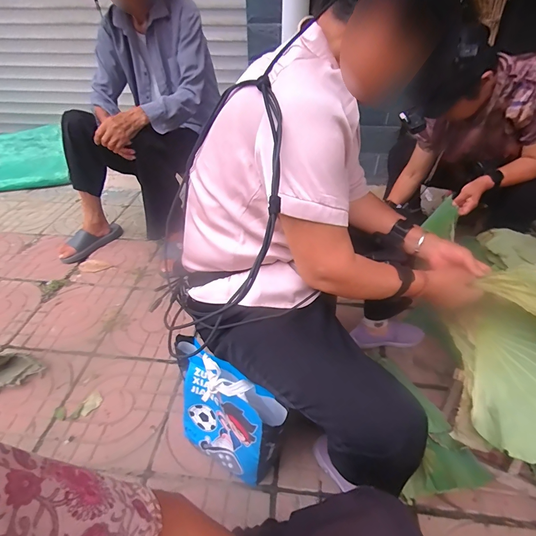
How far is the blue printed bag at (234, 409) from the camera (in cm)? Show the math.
Edge pixels: (181, 370), (279, 441)
Physical size: about 27.9 cm
Size in pixels = sqrt((279 - 181)^2 + (441 - 370)^2) = 121 px
Focal length: about 330 px
Depth = focal length * physical size / size in pixels = 330 * 27.9 / 121 = 76.1 cm
